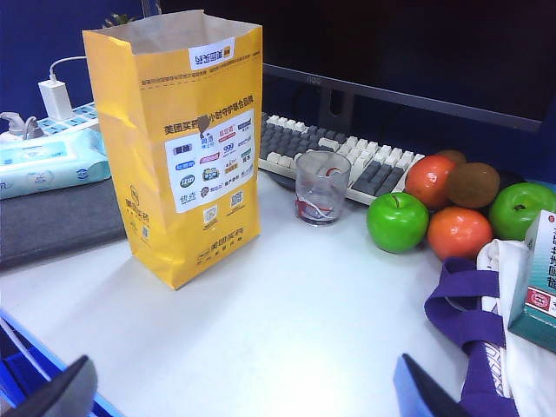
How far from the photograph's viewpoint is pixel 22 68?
0.753 metres

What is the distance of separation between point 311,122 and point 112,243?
0.465 metres

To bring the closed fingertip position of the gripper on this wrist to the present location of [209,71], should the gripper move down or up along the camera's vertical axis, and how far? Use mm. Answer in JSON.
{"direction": "up", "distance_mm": 160}

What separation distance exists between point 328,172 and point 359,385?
1.040ft

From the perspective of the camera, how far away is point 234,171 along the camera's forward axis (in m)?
0.449

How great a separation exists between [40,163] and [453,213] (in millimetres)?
588

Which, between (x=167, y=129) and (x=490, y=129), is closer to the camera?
(x=167, y=129)

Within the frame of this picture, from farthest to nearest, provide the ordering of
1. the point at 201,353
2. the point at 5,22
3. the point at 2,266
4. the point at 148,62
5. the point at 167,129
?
the point at 5,22, the point at 2,266, the point at 201,353, the point at 167,129, the point at 148,62

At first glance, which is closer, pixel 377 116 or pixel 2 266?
pixel 2 266

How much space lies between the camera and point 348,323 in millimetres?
455

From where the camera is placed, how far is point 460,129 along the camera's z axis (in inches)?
26.26

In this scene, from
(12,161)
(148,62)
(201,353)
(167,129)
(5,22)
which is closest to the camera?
(148,62)

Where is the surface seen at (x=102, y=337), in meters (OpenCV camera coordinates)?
(-0.194, 0.141, 0.429)

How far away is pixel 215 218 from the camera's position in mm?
466

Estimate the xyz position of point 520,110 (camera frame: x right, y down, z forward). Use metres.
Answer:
(0.294, -0.119, 0.491)

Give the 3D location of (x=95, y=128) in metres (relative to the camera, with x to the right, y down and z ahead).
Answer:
(-0.375, -0.158, 0.792)

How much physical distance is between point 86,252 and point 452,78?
1.753ft

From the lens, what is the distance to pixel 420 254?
55.8 cm

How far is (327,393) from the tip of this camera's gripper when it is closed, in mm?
329

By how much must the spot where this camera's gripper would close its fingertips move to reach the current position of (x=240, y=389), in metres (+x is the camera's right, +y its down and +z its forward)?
(-0.033, 0.140, 0.290)

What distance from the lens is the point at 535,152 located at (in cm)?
62.6

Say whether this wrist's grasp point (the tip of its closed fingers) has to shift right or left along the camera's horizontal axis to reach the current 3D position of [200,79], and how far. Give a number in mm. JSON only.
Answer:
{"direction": "left", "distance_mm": 66}

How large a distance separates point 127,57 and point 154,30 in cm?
11.3

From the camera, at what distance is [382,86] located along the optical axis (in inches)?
22.23

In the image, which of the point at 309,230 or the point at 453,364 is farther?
the point at 309,230

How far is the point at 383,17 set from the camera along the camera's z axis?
0.518 meters

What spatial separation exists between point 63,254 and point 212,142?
0.935 feet
